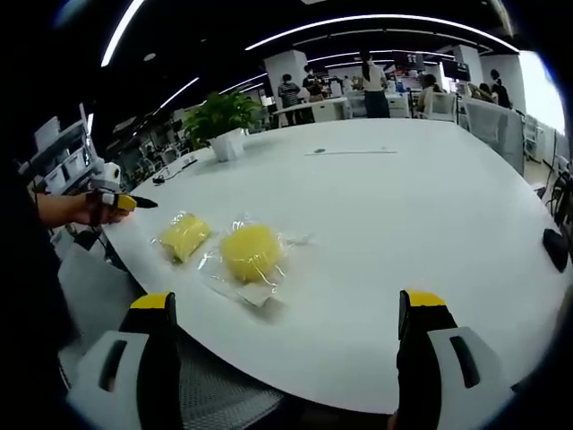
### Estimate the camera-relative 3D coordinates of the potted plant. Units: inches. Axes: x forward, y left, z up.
[27.5, 11.9, 14.7]

